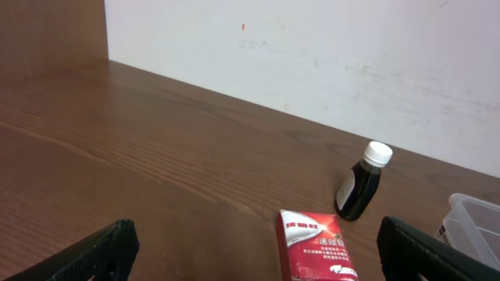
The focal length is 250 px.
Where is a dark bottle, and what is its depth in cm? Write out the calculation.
Location: (360, 184)
Opposite edges: (340, 216), (385, 145)
Apparent size = √((385 − 340)² + (216 − 145)²) = 84 px
Physical size ≈ 11.6 cm
Distance from the camera = focal length × physical size / apparent size = 250 × 11.6 / 84 = 34.5 cm
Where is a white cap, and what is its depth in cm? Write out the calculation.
Location: (377, 151)
Opposite edges: (366, 148), (388, 159)
Apparent size = √((388 − 366)² + (159 − 148)²) = 25 px
Physical size ≈ 2.8 cm
Distance from the camera = focal length × physical size / apparent size = 250 × 2.8 / 25 = 28.0 cm
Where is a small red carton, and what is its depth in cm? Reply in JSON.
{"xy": [313, 250], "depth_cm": 25.4}
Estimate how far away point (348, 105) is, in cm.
56.5
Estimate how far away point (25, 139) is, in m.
0.36
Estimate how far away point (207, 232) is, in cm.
29.1
